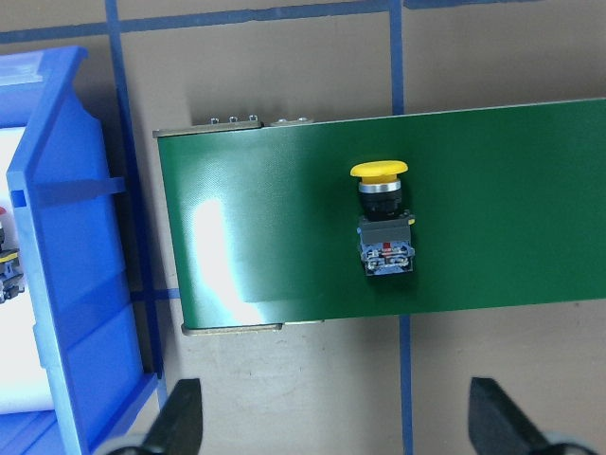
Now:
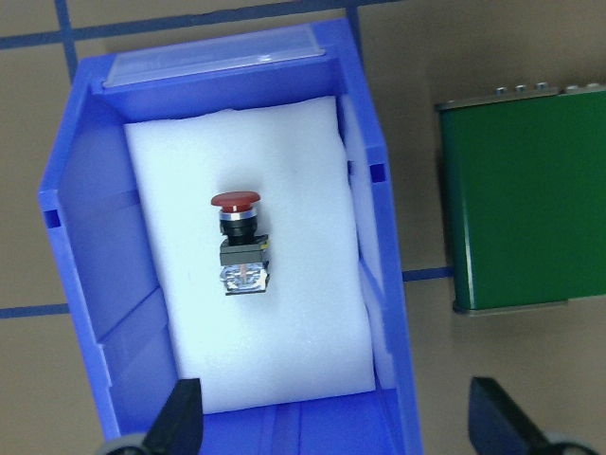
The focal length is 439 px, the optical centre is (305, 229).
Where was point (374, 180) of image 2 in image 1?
[16, 205]
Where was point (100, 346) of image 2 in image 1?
out of view
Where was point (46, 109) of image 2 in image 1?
out of view
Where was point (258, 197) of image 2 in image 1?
[3, 210]
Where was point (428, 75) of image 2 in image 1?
[189, 101]
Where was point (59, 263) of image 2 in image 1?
out of view
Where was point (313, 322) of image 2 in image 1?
hidden
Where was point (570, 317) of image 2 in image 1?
[341, 341]
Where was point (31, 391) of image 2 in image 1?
out of view
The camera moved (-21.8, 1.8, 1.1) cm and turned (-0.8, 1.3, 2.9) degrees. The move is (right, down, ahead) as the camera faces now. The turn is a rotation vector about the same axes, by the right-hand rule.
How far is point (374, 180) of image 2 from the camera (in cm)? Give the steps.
Same point in image 1: (16, 205)
Lens distortion: small
Without the rotation = (16, 205) rotated by (0.8, -1.3, -2.9) degrees = (0, 214)
Shift in x = 0 - 374 = -374 px
Pixels from centre = 0 - 305 = -305 px
Depth = (focal length * move right - pixels from centre * move ahead) / shift = (439 * (-21.8) - (-305) * 1.1) / (-374) = (-9570.2 - (-335.5)) / (-374) = -9234.7 / (-374) = 24.7 cm
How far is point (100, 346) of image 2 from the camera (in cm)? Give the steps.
Same point in image 1: out of view, so can't triangulate
Depth by eye ~ 27.4 cm
